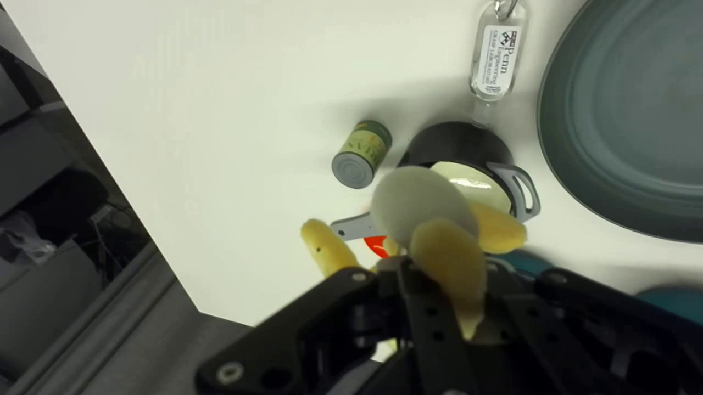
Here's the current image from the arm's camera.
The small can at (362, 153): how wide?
roughly 4.0 centimetres
